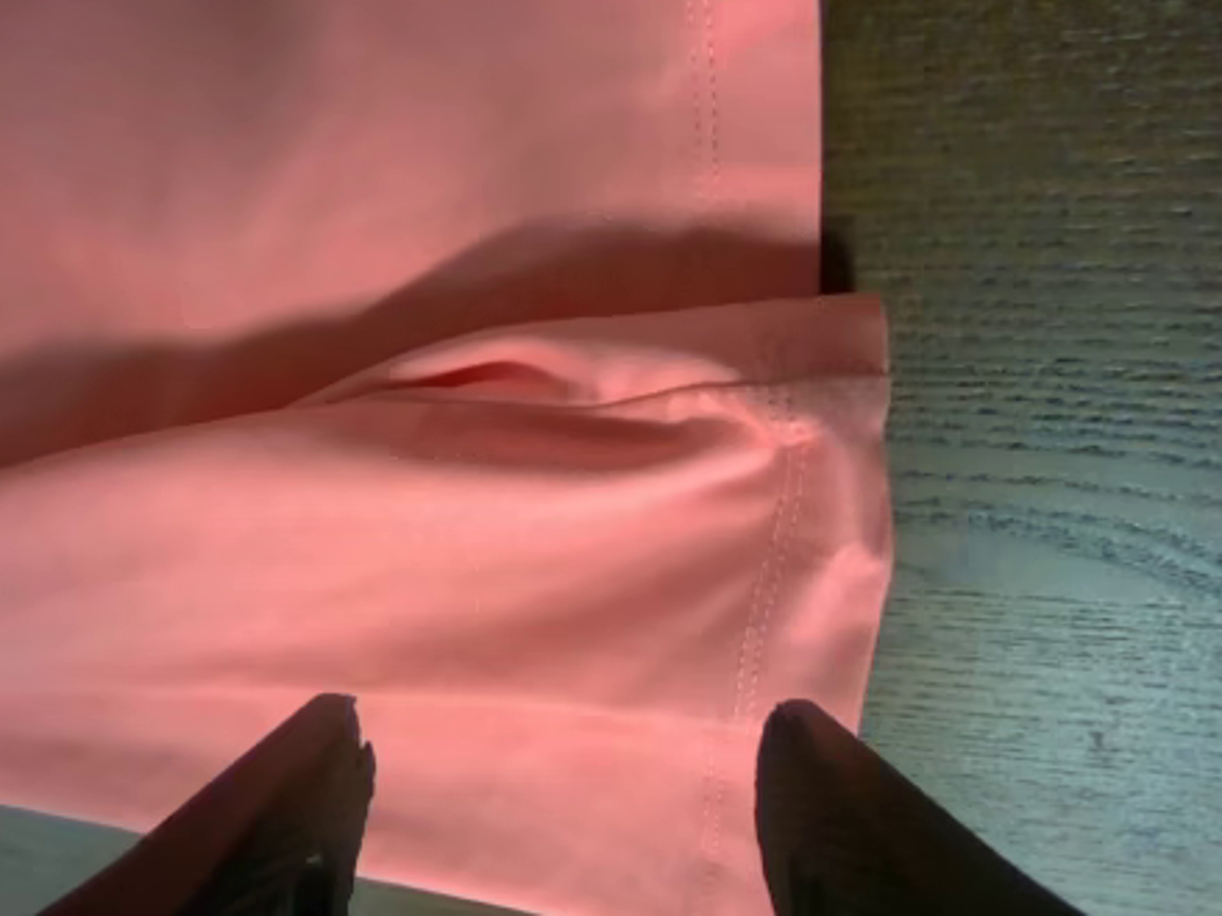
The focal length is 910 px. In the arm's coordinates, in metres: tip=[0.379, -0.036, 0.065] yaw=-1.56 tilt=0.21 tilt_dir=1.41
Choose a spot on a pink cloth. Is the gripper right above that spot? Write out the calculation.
Pink cloth: pixel (249, 243)
Spot straight below the gripper: (631, 508)
Gap right in the image ≈ -0.070 m
Gap up in the image ≈ 0.036 m
Image right, in the arm's axes = (cos(yaw), sin(yaw)) = (cos(-1.56), sin(-1.56)) = (0.011, -1.000)
Image up, in the arm's axes = (-sin(yaw), cos(yaw)) = (1.000, 0.011)
Move = gap right · image right + gap up · image up = -0.070 · (0.011, -1.000) + 0.036 · (1.000, 0.011) = (0.035, 0.070) m
New position = tip + move = (0.379, -0.036) + (0.035, 0.070) = (0.414, 0.034) m
Length of the move = √(0.035² + 0.070²) = 0.078 m
Lined up (within 0.02 m)? 0.078 ≥ 0.02, so no
